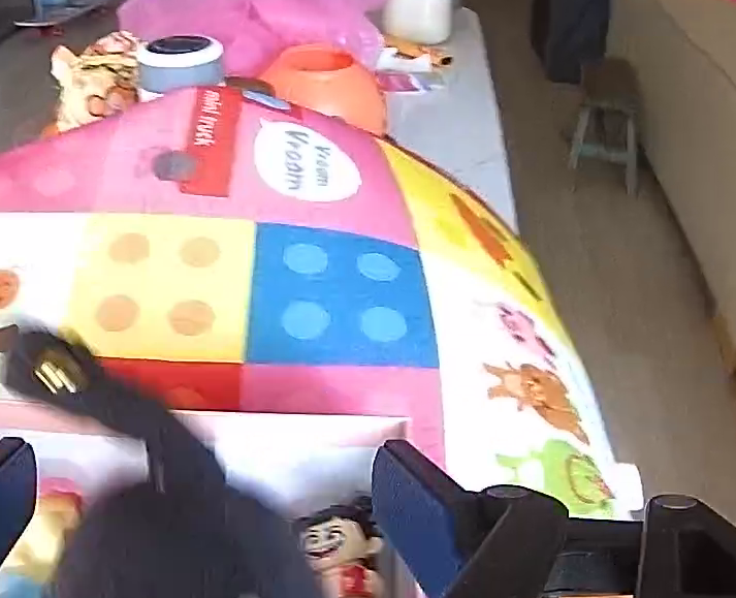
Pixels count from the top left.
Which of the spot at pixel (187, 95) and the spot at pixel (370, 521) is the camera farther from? the spot at pixel (187, 95)
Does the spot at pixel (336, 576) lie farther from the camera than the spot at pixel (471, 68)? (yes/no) no
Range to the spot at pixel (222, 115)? 0.497 m
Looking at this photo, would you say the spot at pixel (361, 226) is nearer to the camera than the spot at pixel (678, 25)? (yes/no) yes
